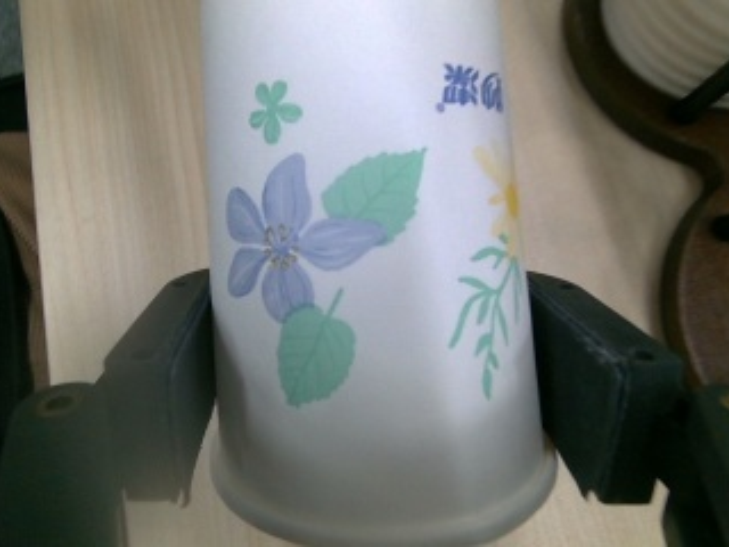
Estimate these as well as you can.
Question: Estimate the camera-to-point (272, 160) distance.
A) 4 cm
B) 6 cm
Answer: B

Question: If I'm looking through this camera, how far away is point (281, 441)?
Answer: 6 cm.

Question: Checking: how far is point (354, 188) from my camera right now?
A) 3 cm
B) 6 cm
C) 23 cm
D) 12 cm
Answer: B

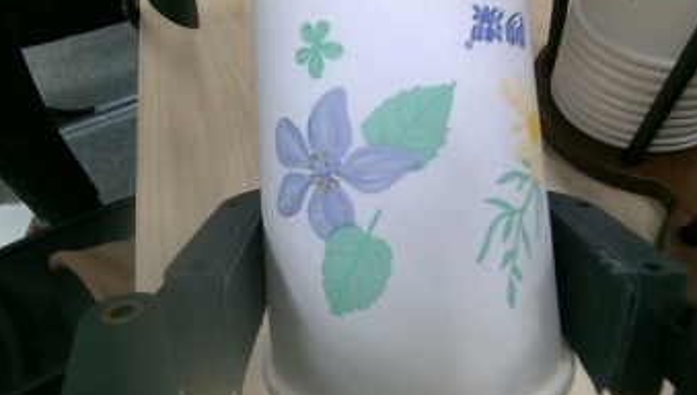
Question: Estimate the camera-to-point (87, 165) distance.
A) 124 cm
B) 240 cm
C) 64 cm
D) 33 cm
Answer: A

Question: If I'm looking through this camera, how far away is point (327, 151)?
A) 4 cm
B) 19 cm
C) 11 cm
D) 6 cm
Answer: D

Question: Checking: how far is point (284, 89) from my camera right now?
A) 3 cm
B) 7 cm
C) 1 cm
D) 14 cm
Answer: B

